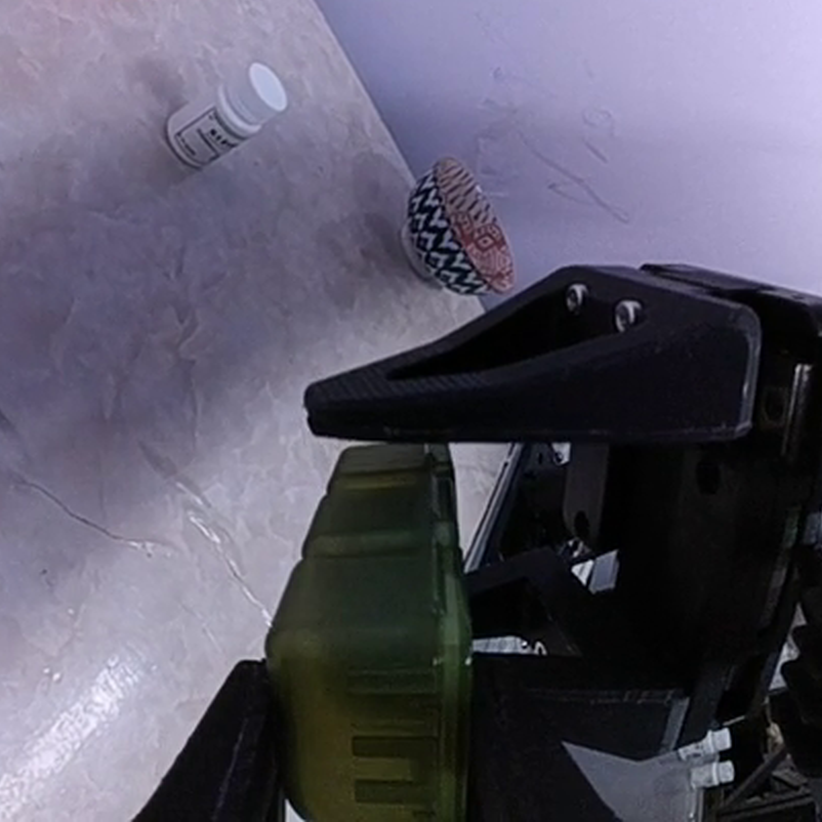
**If a tool sits on the right side of the white cap at (257, 93) in the camera's view and pushes it sideways, will the white cap at (257, 93) move away from the gripper?
1. yes
2. no**
1.

**If x were measured rightward from the left edge, which of the small white-capped bottle at (210, 126) and the image centre would have the higher x, the object or the centre?
1. the centre
2. the object**
1.

**Would a small leftward step of the gripper, as seen by the wrist camera, shrink its side-to-side gap to the white cap at (257, 93)?
1. no
2. yes**
2.

